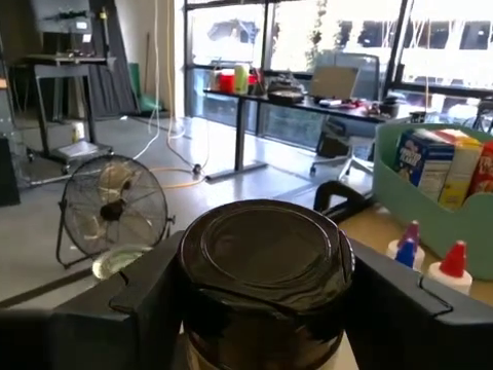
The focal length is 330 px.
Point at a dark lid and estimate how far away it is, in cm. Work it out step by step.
Position in the image: (266, 257)
Edge pixels: (180, 247), (351, 263)
Apparent size = √((351 - 180)² + (263 - 247)²) = 172 px
Actual size ≈ 4.4 cm
Distance from the camera = focal length × actual size / apparent size = 330 × 4.4 / 172 = 8.4 cm
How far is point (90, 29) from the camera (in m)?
2.783
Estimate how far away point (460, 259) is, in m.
0.239
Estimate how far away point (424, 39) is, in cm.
292.1
